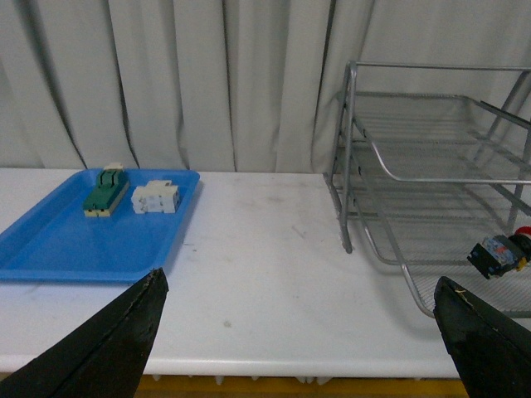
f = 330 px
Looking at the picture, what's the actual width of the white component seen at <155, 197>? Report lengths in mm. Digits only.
80

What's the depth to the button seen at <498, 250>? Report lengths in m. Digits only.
0.325

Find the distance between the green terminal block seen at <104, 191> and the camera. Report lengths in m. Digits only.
0.604

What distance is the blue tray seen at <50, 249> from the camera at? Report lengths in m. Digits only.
0.516

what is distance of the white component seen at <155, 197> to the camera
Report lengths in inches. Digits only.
22.8

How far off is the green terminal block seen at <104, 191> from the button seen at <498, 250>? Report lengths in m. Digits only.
0.598

